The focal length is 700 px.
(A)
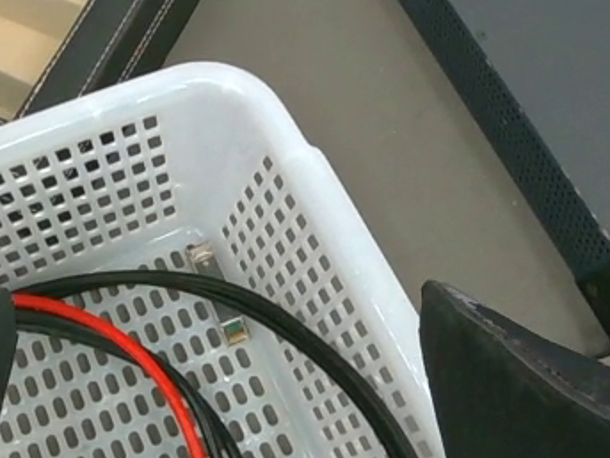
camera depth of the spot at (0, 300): 13.5cm
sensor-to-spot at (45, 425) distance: 33.4cm
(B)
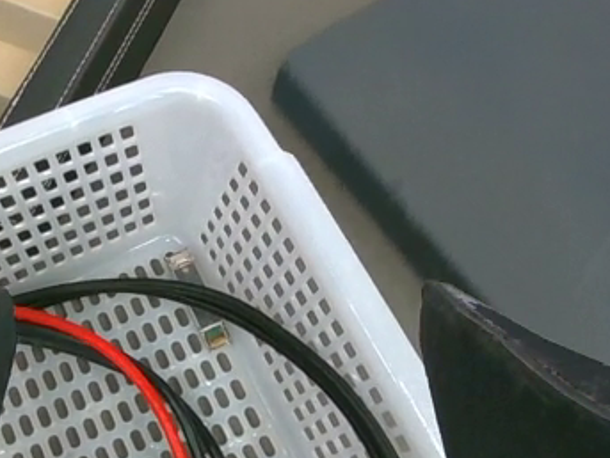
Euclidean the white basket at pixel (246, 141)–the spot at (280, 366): 11.5cm
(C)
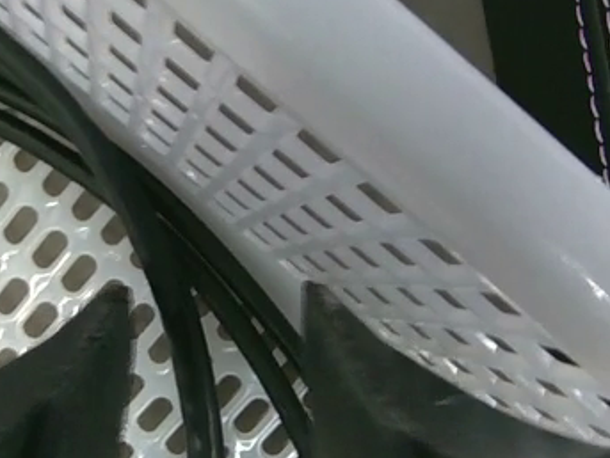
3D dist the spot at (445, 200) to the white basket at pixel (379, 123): 1.1cm
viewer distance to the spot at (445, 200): 7.8cm
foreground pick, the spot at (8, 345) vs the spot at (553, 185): the spot at (553, 185)
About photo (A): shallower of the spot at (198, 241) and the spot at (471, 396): the spot at (471, 396)
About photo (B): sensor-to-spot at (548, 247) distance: 38.0cm
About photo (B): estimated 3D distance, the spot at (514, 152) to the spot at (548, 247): 5.7cm
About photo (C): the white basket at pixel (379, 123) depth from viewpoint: 7.5cm
